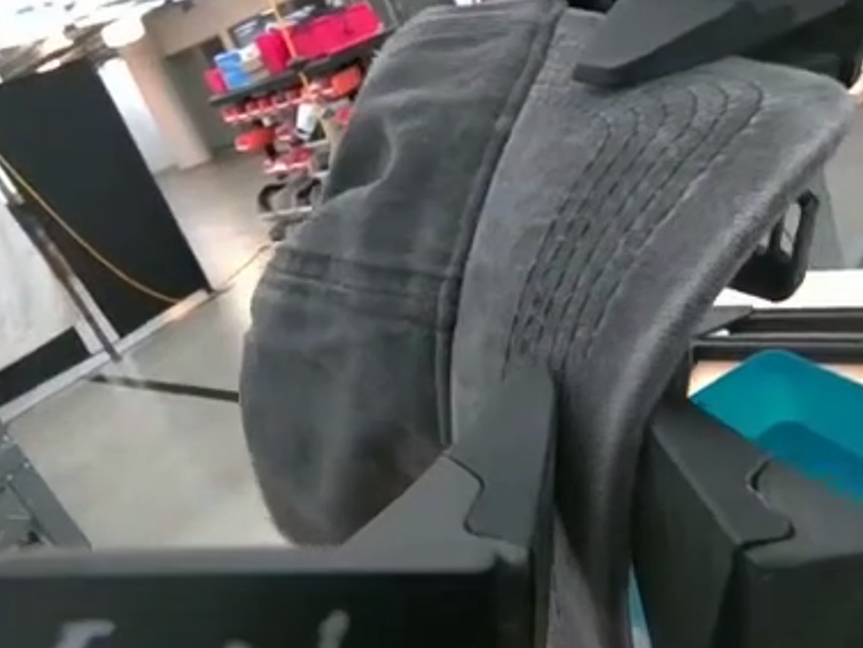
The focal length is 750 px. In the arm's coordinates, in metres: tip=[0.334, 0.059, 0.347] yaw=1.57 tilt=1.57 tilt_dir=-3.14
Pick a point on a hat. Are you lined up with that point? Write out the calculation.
Hat: at (572, 407)
Spot straight below the gripper: (588, 405)
Error right in the picture: about -0.001 m
Error up in the picture: about -0.012 m
Picture right, in the arm's axes = (cos(yaw), sin(yaw)) = (cos(1.57), sin(1.57)) = (0.001, 1.000)
Picture up, in the arm's axes = (-sin(yaw), cos(yaw)) = (-1.000, 0.001)
Move = error right * picture right + error up * picture up = -0.001 * (0.001, 1.000) + (-0.012) * (-1.000, 0.001) = (0.012, -0.001) m
Goal = tip + move = (0.334, 0.059) + (0.012, -0.001) = (0.346, 0.058) m
Length of the move = sqrt(0.012^2 + (-0.001)^2) = 0.012 m
Lined up (within 0.02 m)? 0.012 < 0.02, so yes
